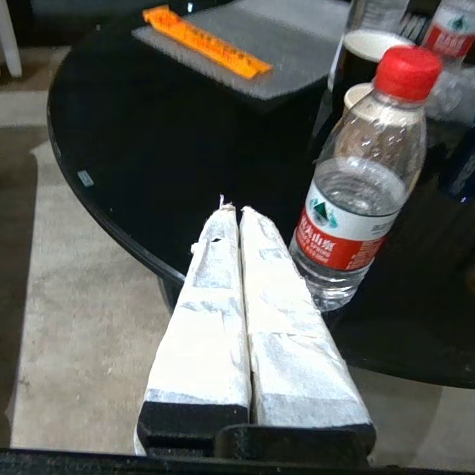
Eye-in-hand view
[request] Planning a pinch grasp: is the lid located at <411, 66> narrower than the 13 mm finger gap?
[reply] No
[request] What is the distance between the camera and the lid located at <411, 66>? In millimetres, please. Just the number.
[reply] 227
